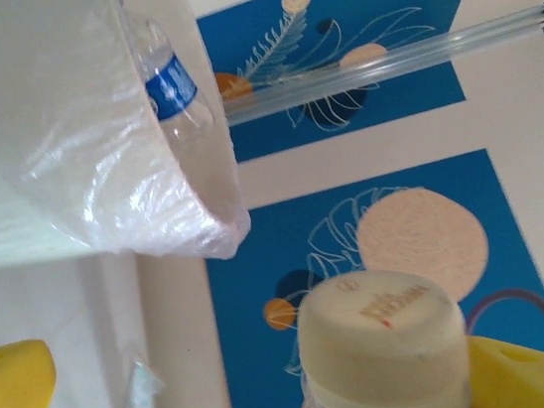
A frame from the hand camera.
Please say distance from gripper finger tip until the bottle @ 183,110.
=> around 302 mm
